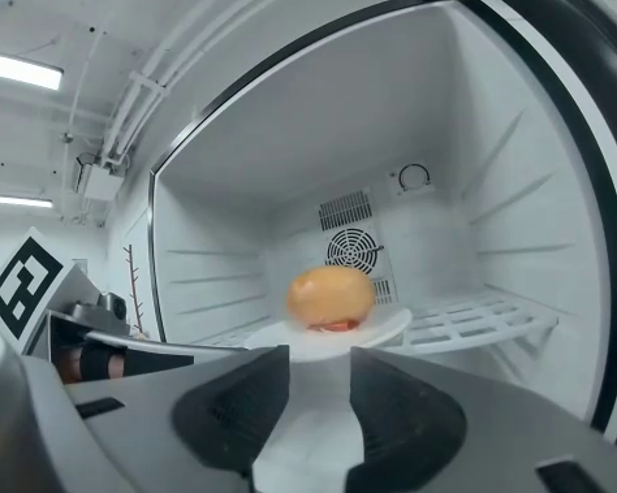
(1) Between the spot at pixel (231,137) and the spot at pixel (396,190), what's closest to the camera?
[A] the spot at pixel (231,137)
[B] the spot at pixel (396,190)
Solution: [A] the spot at pixel (231,137)
(2) Depth of the spot at pixel (296,119) from the viewer?
[A] 9.2 centimetres
[B] 18.2 centimetres
[C] 70.8 centimetres
[D] 35.9 centimetres
Solution: [B] 18.2 centimetres
(3) What distance is there between the spot at pixel (396,190) and the spot at pixel (231,137)?
[A] 11.0 centimetres
[B] 22.4 centimetres
Solution: [B] 22.4 centimetres
(4) i need the depth for the spot at pixel (344,78)
[A] 13.8 centimetres
[B] 20.1 centimetres
Solution: [A] 13.8 centimetres
(5) How far off is the spot at pixel (402,116) from whoever took this picture?
[A] 10.0 centimetres
[B] 18.4 centimetres
[C] 5.4 centimetres
[D] 34.0 centimetres
Solution: [B] 18.4 centimetres
(6) Could you estimate how far the spot at pixel (493,117) is from the camera?
[A] 5.4 centimetres
[B] 9.2 centimetres
[C] 15.8 centimetres
Solution: [B] 9.2 centimetres
(7) how far is it the spot at pixel (244,142) to the spot at pixel (493,117)
[A] 11.9 centimetres
[B] 23.6 centimetres
Solution: [B] 23.6 centimetres
(8) So how far is the spot at pixel (296,119) from the spot at pixel (402,116)?
[A] 12.1 centimetres
[B] 29.6 centimetres
[C] 7.7 centimetres
[D] 18.9 centimetres
Solution: [A] 12.1 centimetres
